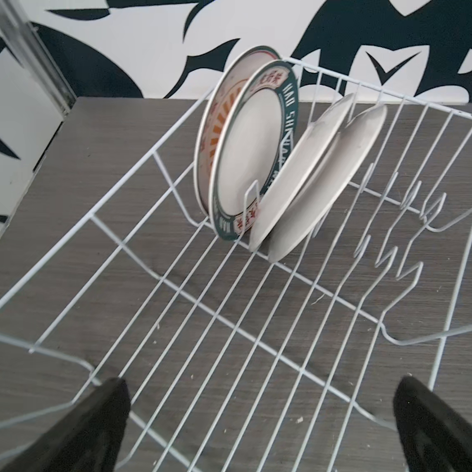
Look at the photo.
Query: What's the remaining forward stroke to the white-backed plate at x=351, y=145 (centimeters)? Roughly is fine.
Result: 16
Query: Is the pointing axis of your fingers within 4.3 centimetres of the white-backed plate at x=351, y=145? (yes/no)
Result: No.
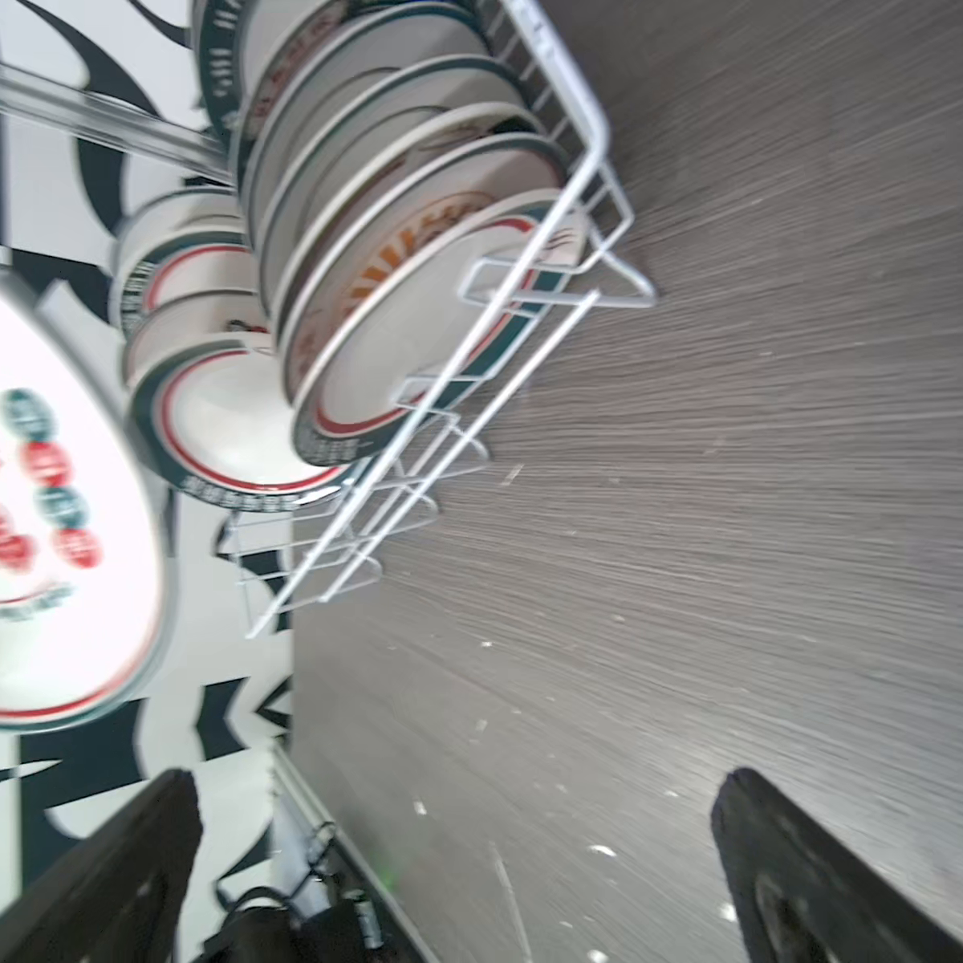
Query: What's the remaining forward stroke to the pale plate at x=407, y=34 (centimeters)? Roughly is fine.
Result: 24
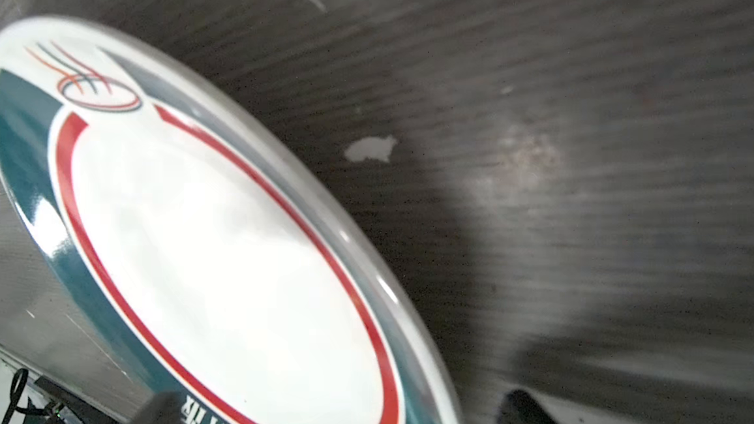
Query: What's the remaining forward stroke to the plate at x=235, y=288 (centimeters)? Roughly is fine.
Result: 4
